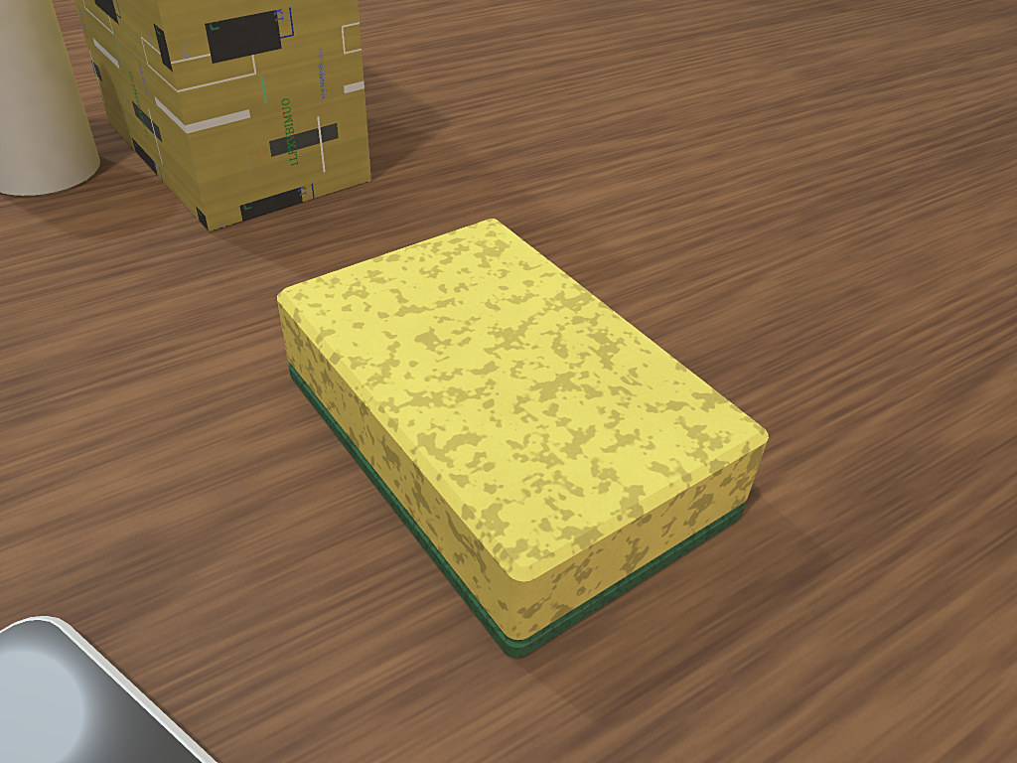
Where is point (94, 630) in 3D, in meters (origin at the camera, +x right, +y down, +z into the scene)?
(-0.090, 0.054, 0.187)

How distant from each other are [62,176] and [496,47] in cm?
22.8

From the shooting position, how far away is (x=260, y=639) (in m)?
0.187

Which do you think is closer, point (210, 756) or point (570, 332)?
point (210, 756)

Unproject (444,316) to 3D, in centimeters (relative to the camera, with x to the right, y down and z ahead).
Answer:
(-1.7, -1.7, 22.5)

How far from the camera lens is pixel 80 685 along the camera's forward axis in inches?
6.64

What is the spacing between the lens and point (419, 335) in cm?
21.8

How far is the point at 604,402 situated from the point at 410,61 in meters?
0.290

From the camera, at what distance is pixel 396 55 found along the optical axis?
434 mm

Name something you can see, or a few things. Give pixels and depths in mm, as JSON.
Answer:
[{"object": "sponge", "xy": [517, 425], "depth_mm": 195}]

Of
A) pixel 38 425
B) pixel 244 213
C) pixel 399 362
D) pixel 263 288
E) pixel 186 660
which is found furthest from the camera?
pixel 244 213

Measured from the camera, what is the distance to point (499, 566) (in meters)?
0.170

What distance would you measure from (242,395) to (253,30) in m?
0.121

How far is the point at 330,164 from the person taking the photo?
32.1cm

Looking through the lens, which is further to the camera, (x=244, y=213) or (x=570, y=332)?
(x=244, y=213)

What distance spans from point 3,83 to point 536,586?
0.257m

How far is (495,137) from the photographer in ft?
1.215

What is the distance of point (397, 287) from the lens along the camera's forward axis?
23.3 cm
